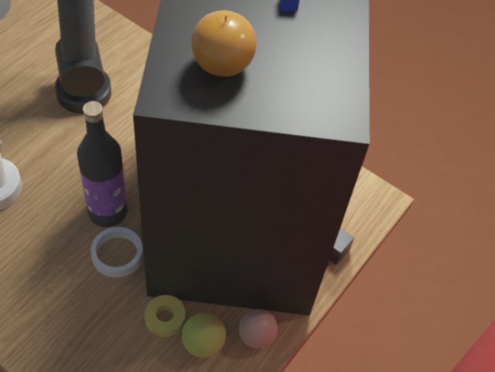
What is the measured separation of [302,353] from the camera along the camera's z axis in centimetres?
224.5

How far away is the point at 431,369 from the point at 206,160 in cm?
153.5

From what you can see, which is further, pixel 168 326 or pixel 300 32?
pixel 168 326

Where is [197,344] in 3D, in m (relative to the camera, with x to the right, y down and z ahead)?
(-0.083, 0.262, 1.218)

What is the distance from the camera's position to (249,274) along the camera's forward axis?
4.005 ft

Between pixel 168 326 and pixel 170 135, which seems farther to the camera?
pixel 168 326

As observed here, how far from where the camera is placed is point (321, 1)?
105.7 cm

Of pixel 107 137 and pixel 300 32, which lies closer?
pixel 300 32

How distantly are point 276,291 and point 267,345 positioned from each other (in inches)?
3.67

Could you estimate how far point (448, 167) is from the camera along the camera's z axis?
8.860ft

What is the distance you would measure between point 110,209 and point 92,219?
62mm

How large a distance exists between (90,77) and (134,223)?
0.315 meters

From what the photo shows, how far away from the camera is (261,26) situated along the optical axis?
1.017 metres

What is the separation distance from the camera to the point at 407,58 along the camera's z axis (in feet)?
9.858

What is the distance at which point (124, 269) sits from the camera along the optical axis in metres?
1.324

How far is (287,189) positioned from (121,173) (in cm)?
40.1

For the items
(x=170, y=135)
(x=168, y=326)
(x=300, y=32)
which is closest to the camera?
(x=170, y=135)

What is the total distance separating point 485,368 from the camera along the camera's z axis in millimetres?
1162

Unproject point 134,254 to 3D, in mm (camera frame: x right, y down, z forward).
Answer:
(-211, 128, 1370)

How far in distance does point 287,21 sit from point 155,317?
0.567 metres

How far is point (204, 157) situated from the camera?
968 mm

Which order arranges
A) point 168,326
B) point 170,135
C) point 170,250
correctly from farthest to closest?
point 168,326
point 170,250
point 170,135

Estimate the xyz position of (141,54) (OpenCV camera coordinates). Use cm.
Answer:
(-24.0, -29.6, 166.0)
